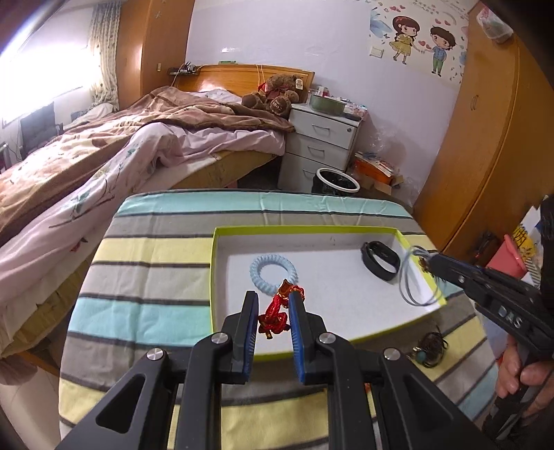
(1) Depth estimate for the striped cloth at (149, 311), please. [millimetres] Tell me briefly. (Use can't see it if it's out of view.)
Solution: 184 millimetres from the camera.
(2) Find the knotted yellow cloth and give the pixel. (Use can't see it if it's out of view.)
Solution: can't see it
(3) Is a black wristband visible? Return a boolean.
Solution: True
